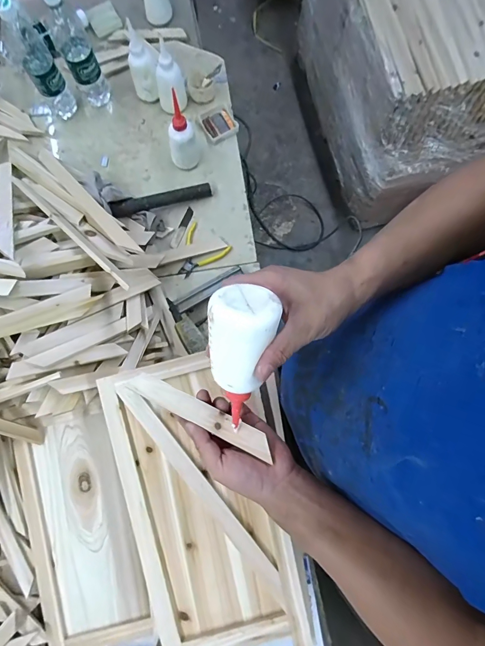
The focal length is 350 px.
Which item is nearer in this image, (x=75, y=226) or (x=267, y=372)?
(x=267, y=372)

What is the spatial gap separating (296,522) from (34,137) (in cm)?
97.1

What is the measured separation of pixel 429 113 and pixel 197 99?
687 mm

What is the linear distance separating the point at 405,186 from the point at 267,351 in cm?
114.3

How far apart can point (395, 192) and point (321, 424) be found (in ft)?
3.621

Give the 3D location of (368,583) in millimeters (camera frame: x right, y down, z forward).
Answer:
(125, 259, 334)

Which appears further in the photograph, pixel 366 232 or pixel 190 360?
pixel 366 232

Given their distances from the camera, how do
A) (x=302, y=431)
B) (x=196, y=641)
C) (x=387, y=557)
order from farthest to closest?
(x=196, y=641), (x=302, y=431), (x=387, y=557)

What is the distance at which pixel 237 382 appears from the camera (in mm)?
316

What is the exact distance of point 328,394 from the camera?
1.219 ft

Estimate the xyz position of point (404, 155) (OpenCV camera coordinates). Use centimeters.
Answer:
(50.9, -52.7, 115.8)

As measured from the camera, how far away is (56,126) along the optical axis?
827 millimetres

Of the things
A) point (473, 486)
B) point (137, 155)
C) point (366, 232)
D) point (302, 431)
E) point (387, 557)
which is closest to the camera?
point (473, 486)

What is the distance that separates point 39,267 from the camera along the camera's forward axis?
60.5 centimetres

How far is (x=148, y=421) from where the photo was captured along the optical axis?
52.8 cm

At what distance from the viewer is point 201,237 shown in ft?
2.555

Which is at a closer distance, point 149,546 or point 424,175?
point 149,546

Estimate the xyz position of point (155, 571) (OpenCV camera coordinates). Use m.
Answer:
(-0.133, 0.377, 0.496)

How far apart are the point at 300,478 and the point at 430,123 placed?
1152mm

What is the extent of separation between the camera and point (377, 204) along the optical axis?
4.227ft

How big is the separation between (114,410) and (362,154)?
1.147 metres

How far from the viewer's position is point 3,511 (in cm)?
62.4

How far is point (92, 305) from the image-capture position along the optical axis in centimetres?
62.9
